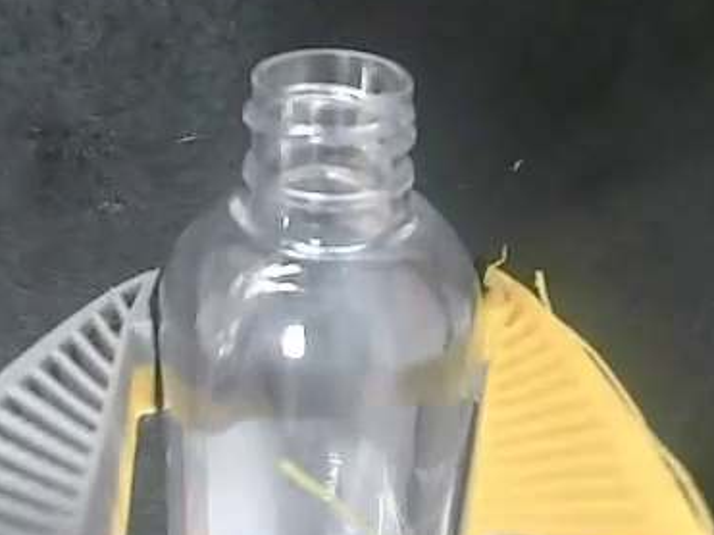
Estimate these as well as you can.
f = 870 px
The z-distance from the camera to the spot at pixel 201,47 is 14.1 cm.
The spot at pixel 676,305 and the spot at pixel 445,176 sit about 5.6 cm from each other.
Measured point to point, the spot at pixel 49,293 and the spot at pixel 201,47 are 5.7 cm apart.
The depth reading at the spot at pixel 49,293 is 16.3 cm.
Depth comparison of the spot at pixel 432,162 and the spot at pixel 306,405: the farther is the spot at pixel 432,162.
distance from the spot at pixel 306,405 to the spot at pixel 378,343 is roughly 1.2 cm
